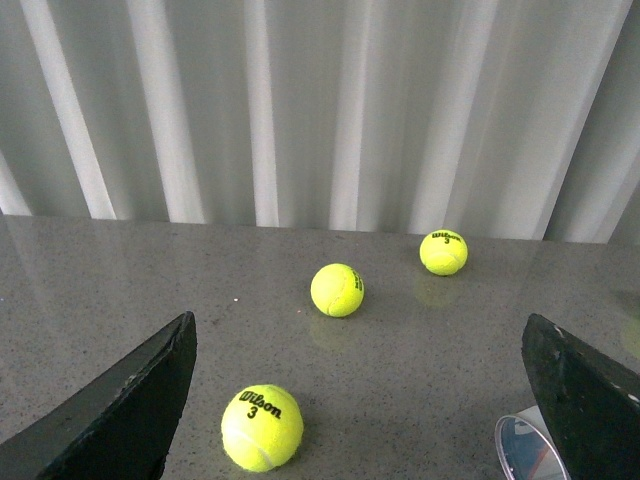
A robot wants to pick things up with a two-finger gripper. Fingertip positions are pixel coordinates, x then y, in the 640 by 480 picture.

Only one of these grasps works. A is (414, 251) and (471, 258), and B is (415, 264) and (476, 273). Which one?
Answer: A

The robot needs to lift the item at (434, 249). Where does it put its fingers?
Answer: [[413, 248], [473, 262]]

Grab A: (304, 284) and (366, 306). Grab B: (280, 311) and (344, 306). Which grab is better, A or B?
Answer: A

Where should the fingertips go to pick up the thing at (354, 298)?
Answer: [[307, 294], [367, 291]]

